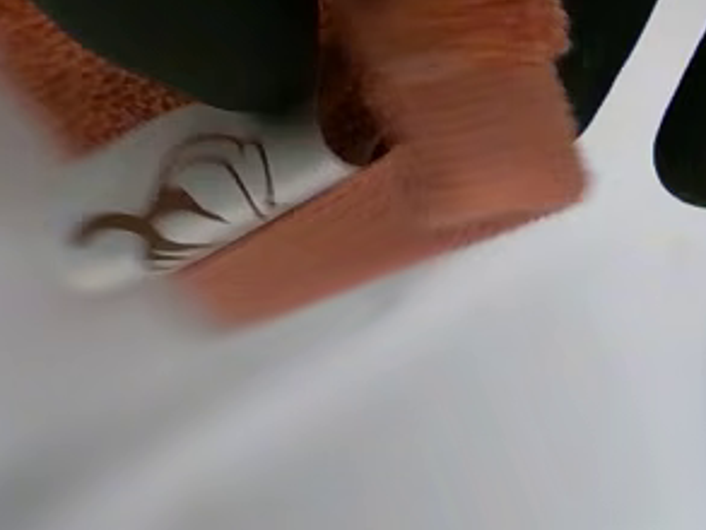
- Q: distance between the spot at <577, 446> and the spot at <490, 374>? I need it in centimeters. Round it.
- The spot at <577, 446> and the spot at <490, 374> are 3 centimeters apart.
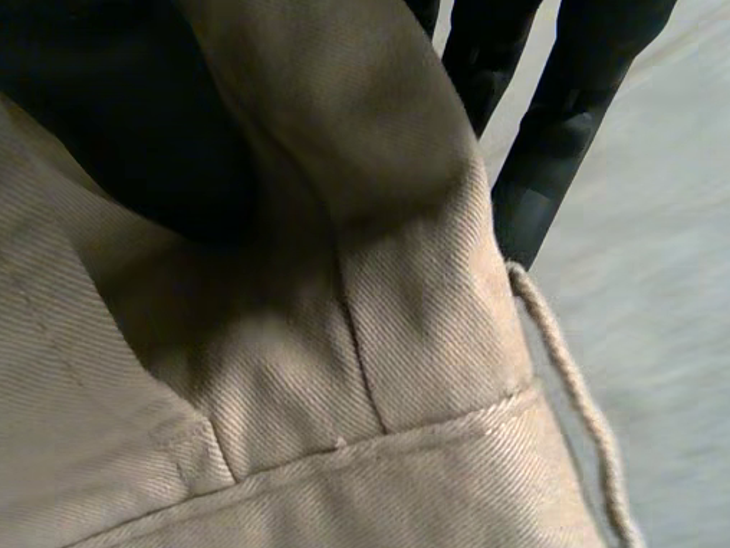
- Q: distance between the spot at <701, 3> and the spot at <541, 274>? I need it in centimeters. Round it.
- The spot at <701, 3> and the spot at <541, 274> are 39 centimeters apart.
